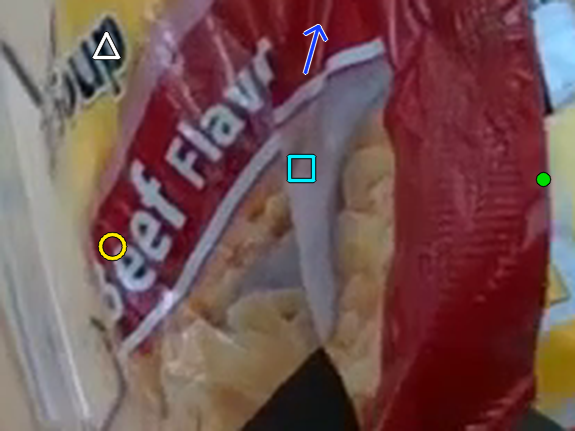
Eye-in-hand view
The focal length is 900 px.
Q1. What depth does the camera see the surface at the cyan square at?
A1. approx. 3.6 inches

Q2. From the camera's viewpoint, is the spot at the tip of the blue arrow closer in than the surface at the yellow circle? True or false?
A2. true

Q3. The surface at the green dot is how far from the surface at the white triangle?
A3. approx. 2.2 inches

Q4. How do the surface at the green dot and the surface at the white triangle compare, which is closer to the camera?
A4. the surface at the green dot

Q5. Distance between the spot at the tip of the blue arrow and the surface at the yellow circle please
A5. approx. 1.7 inches

